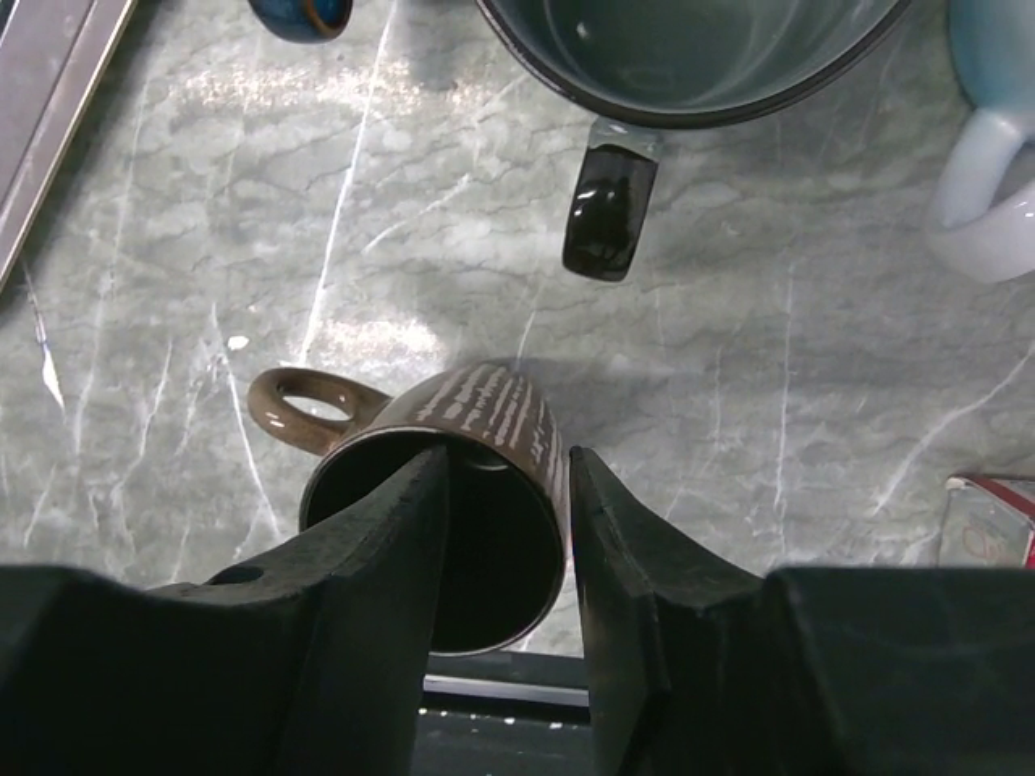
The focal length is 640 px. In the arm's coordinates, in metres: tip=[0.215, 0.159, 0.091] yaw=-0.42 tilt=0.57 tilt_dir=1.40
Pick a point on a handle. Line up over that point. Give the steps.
Handle: pixel (308, 432)
Spot straight below the gripper: (511, 455)
Gap right in the image ≈ -0.054 m
Gap up in the image ≈ 0.002 m
Image right, in the arm's axes = (cos(yaw), sin(yaw)) = (cos(-0.42), sin(-0.42)) = (0.913, -0.408)
Image up, in the arm's axes = (-sin(yaw), cos(yaw)) = (0.408, 0.913)
Move = gap right · image right + gap up · image up = -0.054 · (0.913, -0.408) + 0.002 · (0.408, 0.913) = (-0.048, 0.024) m
New position = tip + move = (0.215, 0.159) + (-0.048, 0.024) = (0.167, 0.183) m
Distance to move = √((-0.048)² + 0.024²) = 0.054 m
Already lined up (within 0.02 m)? 0.054 ≥ 0.02, so no
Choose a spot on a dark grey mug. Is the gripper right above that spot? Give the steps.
Dark grey mug: pixel (655, 65)
Spot straight below the gripper: (511, 455)
Gap right in the image ≈ 0.031 m
Gap up in the image ≈ 0.096 m
Image right, in the arm's axes = (cos(yaw), sin(yaw)) = (cos(-0.42), sin(-0.42)) = (0.913, -0.408)
Image up, in the arm's axes = (-sin(yaw), cos(yaw)) = (0.408, 0.913)
Move = gap right · image right + gap up · image up = 0.031 · (0.913, -0.408) + 0.096 · (0.408, 0.913) = (0.067, 0.075) m
New position = tip + move = (0.215, 0.159) + (0.067, 0.075) = (0.282, 0.234) m
Distance to move = √(0.067² + 0.075²) = 0.101 m
Lined up (within 0.02 m)? 0.101 ≥ 0.02, so no
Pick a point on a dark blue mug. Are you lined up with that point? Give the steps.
Dark blue mug: pixel (308, 31)
Spot straight below the gripper: (511, 455)
Gap right in the image ≈ -0.049 m
Gap up in the image ≈ 0.097 m
Image right, in the arm's axes = (cos(yaw), sin(yaw)) = (cos(-0.42), sin(-0.42)) = (0.913, -0.408)
Image up, in the arm's axes = (-sin(yaw), cos(yaw)) = (0.408, 0.913)
Move = gap right · image right + gap up · image up = -0.049 · (0.913, -0.408) + 0.097 · (0.408, 0.913) = (-0.005, 0.109) m
New position = tip + move = (0.215, 0.159) + (-0.005, 0.109) = (0.210, 0.268) m
Distance to move = √((-0.005)² + 0.109²) = 0.109 m
Lined up (within 0.02 m)? 0.109 ≥ 0.02, so no
